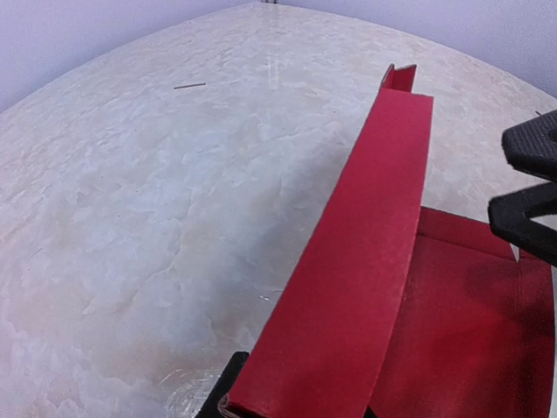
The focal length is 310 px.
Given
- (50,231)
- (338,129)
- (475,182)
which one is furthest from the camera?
(338,129)

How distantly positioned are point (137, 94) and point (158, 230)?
206 millimetres

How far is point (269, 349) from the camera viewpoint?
6.1 centimetres

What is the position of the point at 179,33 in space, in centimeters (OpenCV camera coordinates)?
(-17.1, -30.1, 45.6)

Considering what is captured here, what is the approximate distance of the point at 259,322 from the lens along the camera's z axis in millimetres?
141

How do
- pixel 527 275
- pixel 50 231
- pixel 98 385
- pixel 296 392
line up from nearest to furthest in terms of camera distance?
pixel 296 392, pixel 98 385, pixel 527 275, pixel 50 231

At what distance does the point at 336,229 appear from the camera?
7.6 centimetres

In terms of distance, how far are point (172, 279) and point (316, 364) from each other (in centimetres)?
11.9

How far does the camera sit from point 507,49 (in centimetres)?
38.3

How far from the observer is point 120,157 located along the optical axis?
0.229 m

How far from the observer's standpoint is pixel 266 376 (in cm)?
5.8

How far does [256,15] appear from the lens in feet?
1.669

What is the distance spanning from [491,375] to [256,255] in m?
0.138

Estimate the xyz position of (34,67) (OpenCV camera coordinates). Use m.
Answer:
(-0.401, -0.233, 0.359)

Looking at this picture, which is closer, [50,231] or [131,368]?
[131,368]

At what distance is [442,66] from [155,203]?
39.1cm

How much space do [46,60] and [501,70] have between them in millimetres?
738

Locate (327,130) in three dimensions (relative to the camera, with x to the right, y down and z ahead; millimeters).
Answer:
(39, -63, 241)

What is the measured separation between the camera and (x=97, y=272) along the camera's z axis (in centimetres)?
15.8

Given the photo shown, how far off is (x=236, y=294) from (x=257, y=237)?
3.7cm

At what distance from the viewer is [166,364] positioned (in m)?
0.125

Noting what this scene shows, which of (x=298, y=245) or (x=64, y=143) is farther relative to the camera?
(x=64, y=143)

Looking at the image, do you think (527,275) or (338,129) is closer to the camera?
(527,275)
